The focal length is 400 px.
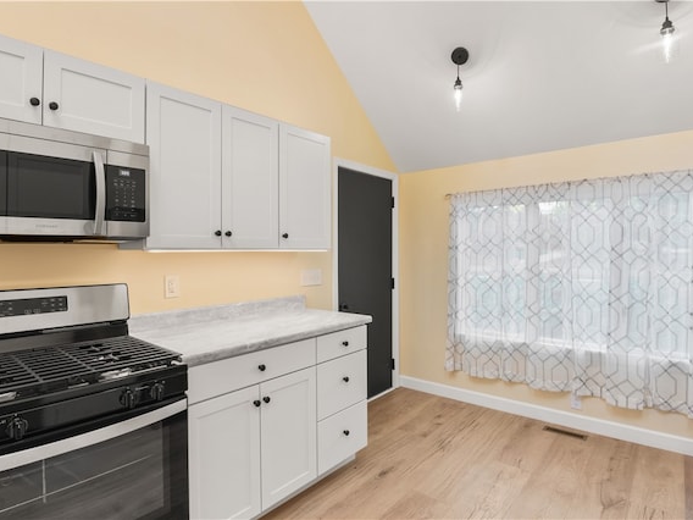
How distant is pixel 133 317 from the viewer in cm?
211

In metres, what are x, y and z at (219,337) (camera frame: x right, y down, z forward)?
(-0.64, 0.39, 2.02)

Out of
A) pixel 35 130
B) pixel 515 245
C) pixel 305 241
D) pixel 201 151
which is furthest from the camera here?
pixel 515 245

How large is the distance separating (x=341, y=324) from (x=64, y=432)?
1.45 m

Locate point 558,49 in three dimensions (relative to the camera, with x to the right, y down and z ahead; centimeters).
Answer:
(137, -136, 262)

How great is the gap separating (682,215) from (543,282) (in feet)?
3.29

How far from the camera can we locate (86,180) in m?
1.61

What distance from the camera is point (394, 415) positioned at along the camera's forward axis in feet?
11.4

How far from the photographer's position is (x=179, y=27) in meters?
2.32

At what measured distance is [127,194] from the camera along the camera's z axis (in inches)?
68.0

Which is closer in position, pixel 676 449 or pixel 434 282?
pixel 676 449

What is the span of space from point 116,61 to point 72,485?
1.92m

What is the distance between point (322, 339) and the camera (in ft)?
7.66

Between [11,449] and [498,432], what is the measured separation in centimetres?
304

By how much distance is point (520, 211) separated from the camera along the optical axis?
11.2 ft

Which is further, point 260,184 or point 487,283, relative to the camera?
point 487,283

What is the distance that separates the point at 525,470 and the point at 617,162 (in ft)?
7.53

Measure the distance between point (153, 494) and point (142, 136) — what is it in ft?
4.93

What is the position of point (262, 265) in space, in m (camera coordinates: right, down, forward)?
(-0.58, 0.04, 2.79)

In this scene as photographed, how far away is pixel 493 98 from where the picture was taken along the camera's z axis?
309cm

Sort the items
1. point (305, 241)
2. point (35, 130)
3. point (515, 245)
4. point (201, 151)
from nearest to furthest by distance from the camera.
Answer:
point (35, 130) < point (201, 151) < point (305, 241) < point (515, 245)

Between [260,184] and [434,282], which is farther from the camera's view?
[434,282]

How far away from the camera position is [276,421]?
2.06 metres
